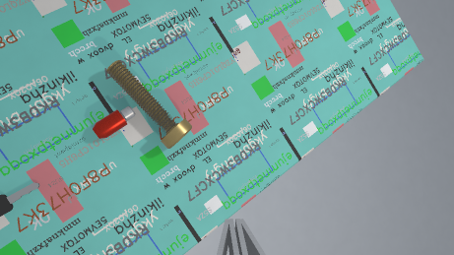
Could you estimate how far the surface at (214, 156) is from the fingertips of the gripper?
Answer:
9.2 in
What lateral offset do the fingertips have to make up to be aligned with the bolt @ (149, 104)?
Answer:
2.7 in to the left
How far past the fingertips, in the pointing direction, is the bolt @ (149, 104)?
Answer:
8.1 in
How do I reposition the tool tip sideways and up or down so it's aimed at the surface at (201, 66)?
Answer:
0.5 in to the left and 1.1 in up
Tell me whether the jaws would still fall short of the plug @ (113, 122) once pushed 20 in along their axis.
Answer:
no
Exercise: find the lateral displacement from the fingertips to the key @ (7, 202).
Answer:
8.1 in to the left
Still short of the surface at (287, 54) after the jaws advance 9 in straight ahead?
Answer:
yes
